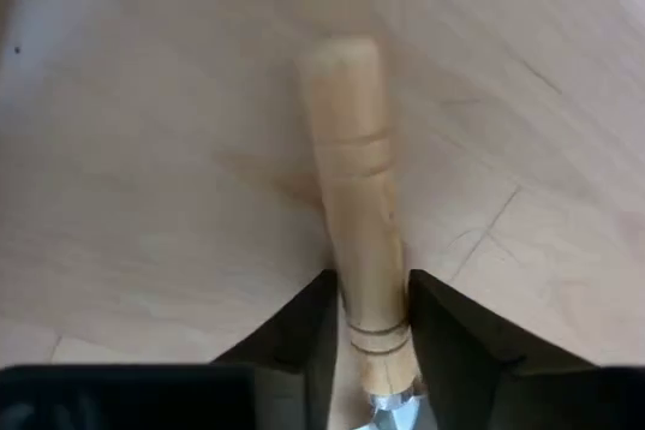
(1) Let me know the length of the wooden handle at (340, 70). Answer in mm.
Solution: Somewhere around 88 millimeters.
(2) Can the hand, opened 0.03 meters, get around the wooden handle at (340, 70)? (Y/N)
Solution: Y
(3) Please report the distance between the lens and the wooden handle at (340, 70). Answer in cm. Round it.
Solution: 8 centimeters, roughly.
